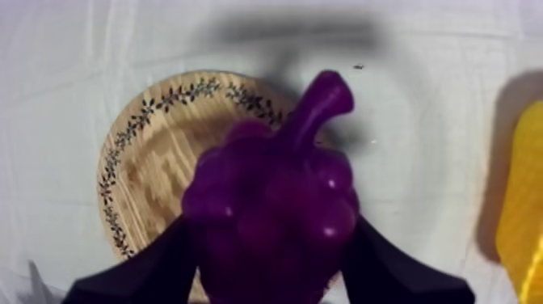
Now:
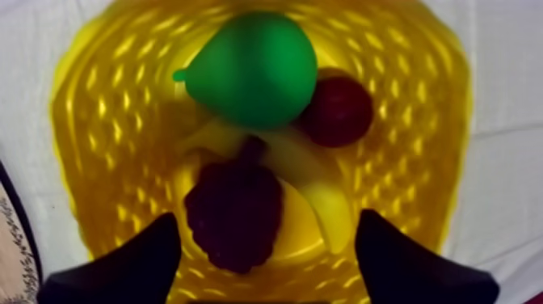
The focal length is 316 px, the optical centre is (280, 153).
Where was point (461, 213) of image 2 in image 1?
out of view
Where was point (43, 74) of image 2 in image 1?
[422, 106]
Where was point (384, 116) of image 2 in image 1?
out of view
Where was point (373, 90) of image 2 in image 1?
out of view
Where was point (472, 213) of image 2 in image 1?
out of view
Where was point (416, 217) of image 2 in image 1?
out of view
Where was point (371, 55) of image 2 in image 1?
out of view
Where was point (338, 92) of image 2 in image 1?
out of view
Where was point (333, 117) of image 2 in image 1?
out of view
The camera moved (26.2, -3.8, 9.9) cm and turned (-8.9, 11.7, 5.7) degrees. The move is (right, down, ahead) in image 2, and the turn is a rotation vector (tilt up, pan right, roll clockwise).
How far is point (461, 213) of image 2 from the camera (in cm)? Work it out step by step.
Same point in image 1: out of view, so can't triangulate
Depth by eye ≈ 26.5 cm
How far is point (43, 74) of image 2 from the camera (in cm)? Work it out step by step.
Same point in image 1: (422, 106)
Lens distortion: too large to triangulate
Depth by eye ≈ 19.3 cm
